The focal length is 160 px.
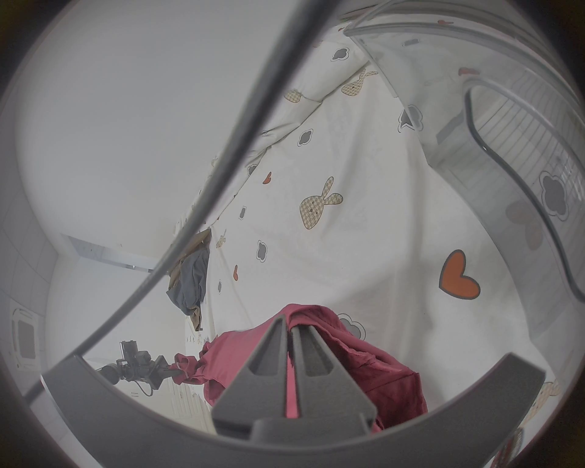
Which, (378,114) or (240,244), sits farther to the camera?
(240,244)

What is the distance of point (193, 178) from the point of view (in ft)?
3.30

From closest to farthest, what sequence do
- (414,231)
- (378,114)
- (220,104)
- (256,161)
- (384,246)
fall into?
(414,231)
(384,246)
(378,114)
(256,161)
(220,104)

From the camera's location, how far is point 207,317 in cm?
52.6

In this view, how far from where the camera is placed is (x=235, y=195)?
57.5 centimetres

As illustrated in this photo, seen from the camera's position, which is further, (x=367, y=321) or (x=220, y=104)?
(x=220, y=104)

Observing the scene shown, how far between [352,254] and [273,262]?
6.28 inches

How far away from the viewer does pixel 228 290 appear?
0.43m

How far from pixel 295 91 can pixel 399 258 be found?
1.268 feet

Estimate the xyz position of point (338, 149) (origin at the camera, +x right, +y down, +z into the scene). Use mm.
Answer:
(75, -136, 230)

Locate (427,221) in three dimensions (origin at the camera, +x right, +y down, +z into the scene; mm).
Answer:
(128, -12, 121)

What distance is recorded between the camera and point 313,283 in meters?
0.21

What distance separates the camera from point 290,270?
0.830 ft

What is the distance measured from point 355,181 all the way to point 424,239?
11.2cm

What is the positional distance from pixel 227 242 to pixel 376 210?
0.48 m

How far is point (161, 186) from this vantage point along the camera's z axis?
0.97 metres

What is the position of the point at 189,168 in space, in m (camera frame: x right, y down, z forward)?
(-0.714, -0.455, 0.934)

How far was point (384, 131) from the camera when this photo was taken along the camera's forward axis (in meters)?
0.17

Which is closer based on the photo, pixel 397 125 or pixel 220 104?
pixel 397 125

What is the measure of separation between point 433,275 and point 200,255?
77.0cm

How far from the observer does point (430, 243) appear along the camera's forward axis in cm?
11.6

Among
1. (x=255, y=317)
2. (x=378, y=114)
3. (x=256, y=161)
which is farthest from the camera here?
(x=256, y=161)

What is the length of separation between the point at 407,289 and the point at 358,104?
11.48 inches
